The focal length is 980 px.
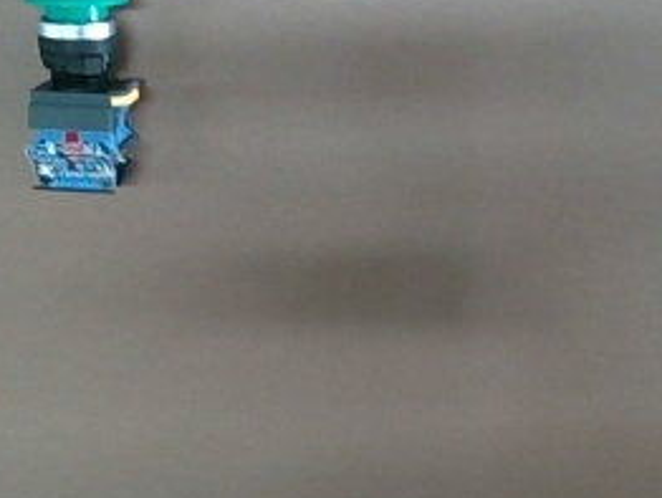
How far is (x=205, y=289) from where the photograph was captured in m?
0.419

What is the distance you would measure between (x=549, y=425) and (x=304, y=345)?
0.368 ft

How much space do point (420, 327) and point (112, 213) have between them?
138 millimetres

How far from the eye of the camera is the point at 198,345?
427 mm

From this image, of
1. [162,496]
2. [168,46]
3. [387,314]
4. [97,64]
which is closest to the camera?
[97,64]

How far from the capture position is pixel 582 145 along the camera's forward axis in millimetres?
388

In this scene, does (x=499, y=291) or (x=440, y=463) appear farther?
(x=440, y=463)

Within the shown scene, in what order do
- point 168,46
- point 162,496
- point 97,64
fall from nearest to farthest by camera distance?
point 97,64
point 168,46
point 162,496

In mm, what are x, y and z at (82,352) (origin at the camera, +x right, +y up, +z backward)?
(-109, -45, -433)

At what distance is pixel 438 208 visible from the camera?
0.401m

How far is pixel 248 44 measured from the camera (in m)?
0.386

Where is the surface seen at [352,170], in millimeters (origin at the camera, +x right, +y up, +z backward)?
(9, 32, -399)

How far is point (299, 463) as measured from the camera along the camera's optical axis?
441 mm

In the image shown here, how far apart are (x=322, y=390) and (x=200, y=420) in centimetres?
5.7

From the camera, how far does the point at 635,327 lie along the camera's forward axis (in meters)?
0.410

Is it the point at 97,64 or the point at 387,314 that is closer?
the point at 97,64

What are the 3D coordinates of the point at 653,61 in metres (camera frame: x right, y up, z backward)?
(0.125, 0.073, -0.376)

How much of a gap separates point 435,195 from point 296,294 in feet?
0.238

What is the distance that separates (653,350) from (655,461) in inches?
2.08

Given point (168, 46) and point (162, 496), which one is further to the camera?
point (162, 496)

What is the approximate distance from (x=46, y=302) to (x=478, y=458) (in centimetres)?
20.1

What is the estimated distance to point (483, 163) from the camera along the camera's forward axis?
39.3 cm

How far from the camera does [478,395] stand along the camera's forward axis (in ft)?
1.392
